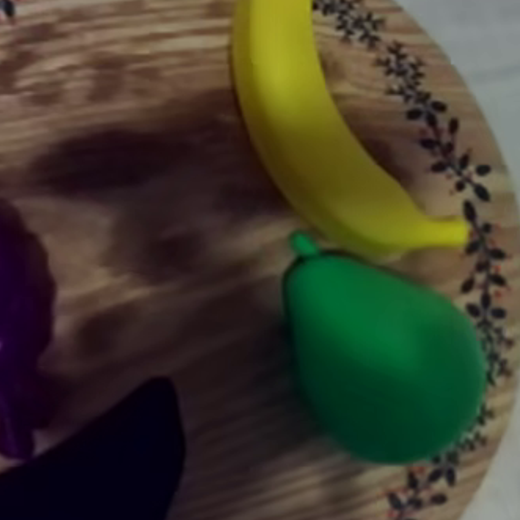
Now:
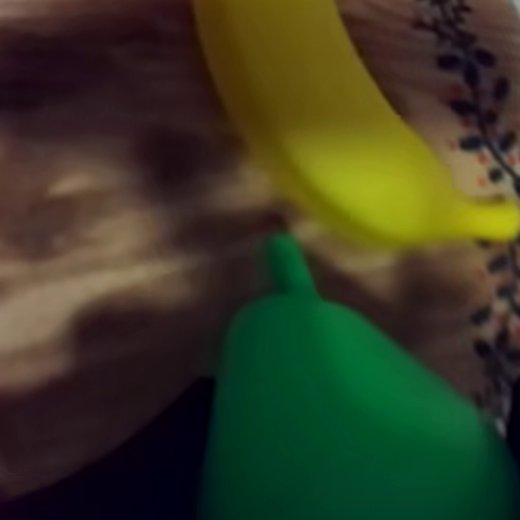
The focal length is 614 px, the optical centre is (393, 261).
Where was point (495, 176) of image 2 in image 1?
[460, 187]
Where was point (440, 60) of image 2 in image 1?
[408, 113]
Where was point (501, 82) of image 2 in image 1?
[453, 121]
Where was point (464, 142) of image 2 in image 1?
[434, 166]
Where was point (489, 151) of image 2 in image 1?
[452, 170]
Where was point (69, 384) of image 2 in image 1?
[187, 368]
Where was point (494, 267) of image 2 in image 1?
[470, 250]
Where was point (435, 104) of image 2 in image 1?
[410, 144]
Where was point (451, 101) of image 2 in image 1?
[420, 140]
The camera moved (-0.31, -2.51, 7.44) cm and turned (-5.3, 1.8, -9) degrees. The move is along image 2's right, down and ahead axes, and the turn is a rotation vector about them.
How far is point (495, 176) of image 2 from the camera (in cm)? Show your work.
In image 1: (460, 187)
Lens distortion: small
Without the rotation = (460, 187) rotated by (5.3, -1.8, 9) degrees = (457, 139)
Parallax in x = 457 - 495 = -38 px
Pixels from centre = 457 - 393 = 64 px
Depth = (focal length * move right - pixels from centre * move ahead) / parallax = (614 * (-0.31) - 64 * 7.44) / (-38) = (-190.34 - 476.16) / (-38) = -666.5 / (-38) = 17.5 cm
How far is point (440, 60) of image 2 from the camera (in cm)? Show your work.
In image 1: (408, 113)
Lens distortion: too large to triangulate
Estimated depth ~ 16.1 cm
